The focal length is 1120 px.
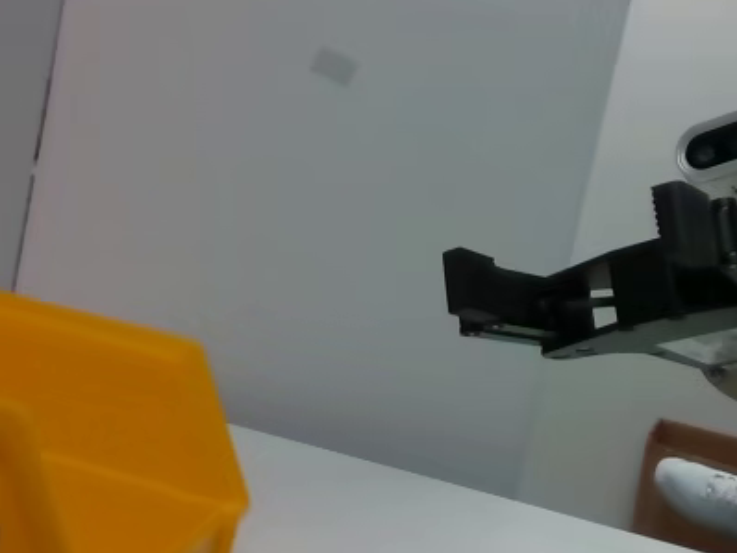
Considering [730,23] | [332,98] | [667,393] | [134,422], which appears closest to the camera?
[134,422]

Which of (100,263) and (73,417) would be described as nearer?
(73,417)

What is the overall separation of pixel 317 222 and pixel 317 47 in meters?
0.131

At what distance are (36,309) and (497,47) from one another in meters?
0.456

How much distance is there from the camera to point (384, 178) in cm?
84.9

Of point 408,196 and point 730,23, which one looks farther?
point 730,23

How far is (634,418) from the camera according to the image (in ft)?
9.519

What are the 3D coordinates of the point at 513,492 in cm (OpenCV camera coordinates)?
(11.3, 16.9, 87.6)

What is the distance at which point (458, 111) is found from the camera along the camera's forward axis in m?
0.840

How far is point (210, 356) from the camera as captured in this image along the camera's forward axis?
0.871 m

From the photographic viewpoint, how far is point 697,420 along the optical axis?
2.895 m

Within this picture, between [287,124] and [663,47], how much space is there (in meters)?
1.867

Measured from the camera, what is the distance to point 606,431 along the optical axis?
2.908 meters

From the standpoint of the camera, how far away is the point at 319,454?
2.564ft

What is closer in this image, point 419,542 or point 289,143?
point 419,542

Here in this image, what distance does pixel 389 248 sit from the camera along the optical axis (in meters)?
0.856

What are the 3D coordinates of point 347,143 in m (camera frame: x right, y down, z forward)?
(-0.016, -0.100, 0.846)

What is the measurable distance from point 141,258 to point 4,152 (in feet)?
0.411

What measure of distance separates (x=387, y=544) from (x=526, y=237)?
30.4 cm

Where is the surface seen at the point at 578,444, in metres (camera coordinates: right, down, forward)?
(0.544, 0.437, 2.917)

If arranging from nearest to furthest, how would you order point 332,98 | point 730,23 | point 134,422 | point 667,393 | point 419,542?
point 134,422 → point 419,542 → point 332,98 → point 730,23 → point 667,393

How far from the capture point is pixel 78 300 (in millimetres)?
868

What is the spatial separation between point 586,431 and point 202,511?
2547 millimetres
